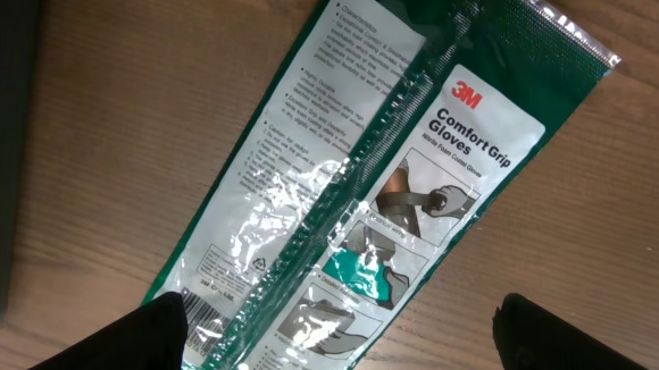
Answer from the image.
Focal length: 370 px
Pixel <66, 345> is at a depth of 25.9 cm.
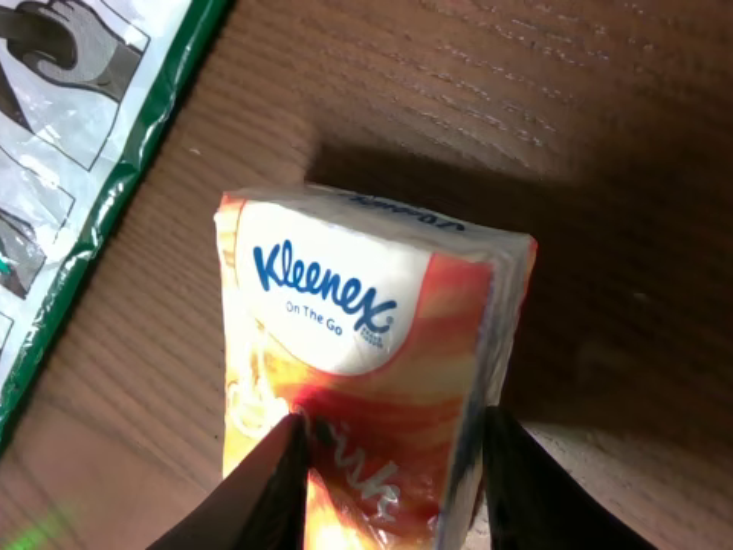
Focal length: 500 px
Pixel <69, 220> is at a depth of 12.7 cm.
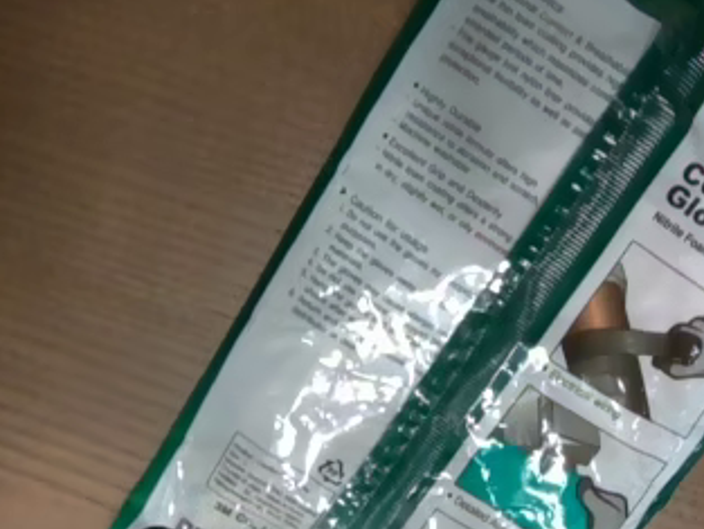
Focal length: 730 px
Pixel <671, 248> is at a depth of 17.6 cm.
